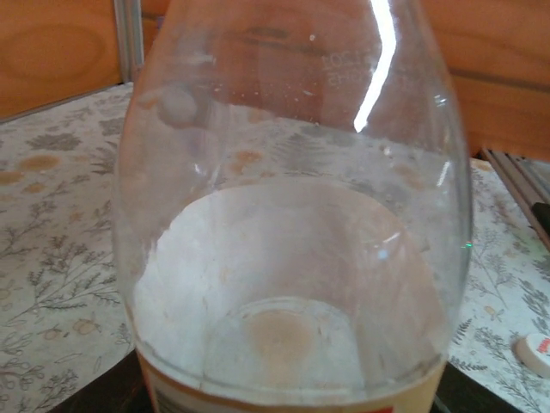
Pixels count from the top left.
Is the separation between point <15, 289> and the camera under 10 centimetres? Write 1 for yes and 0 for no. 0
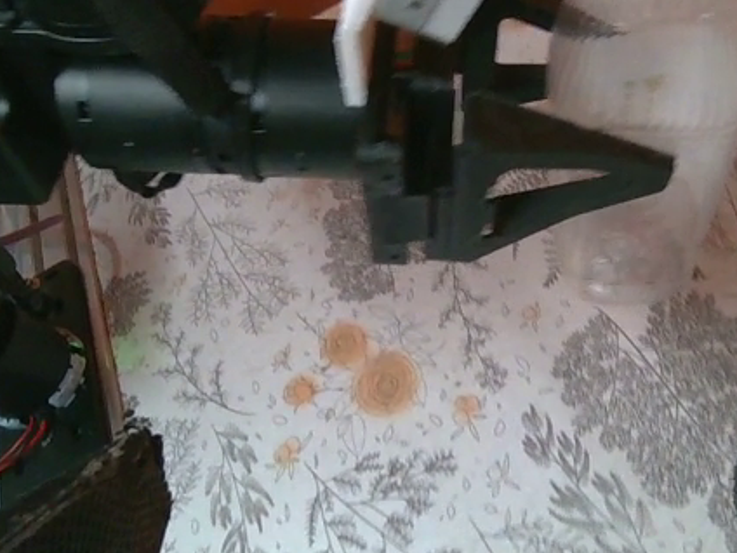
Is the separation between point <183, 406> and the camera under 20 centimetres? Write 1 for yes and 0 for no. 0
